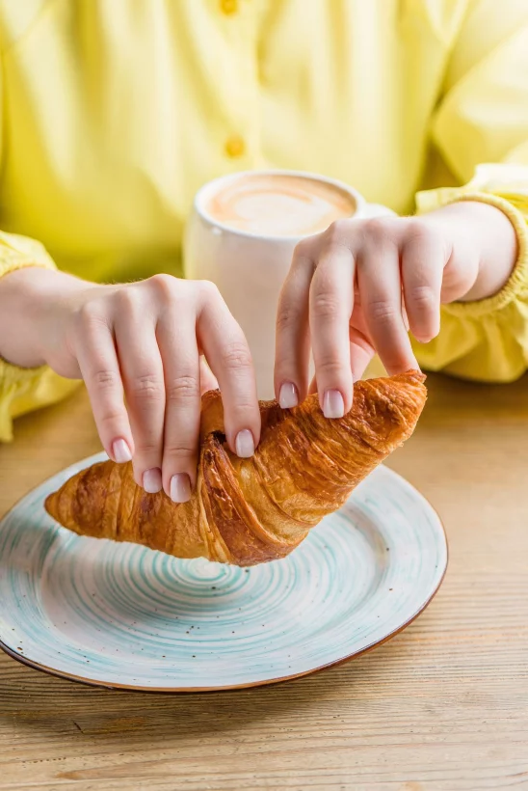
what's the gap in depth from the croissant at (253, 484) to the white coffee cup at (252, 260)
Report lengths in centimetres.
=> Depth difference is 9.0 cm.
Tell me the distance from the viewpoint to pixel (36, 570). Report lengths in centimetres.
=> Its depth is about 54.3 cm.
What is the depth value of pixel (163, 98) (centimetres)?
=> I'd estimate 70.1 cm.
So how far away from us is pixel (80, 408) in this picture (centimetres)?
=> That's 68.0 cm.
Tell me how far into the scene pixel (394, 505) sits, measured from the camera. Report lengths in centimetres.
=> Pixel (394, 505) sits about 57.6 cm away.
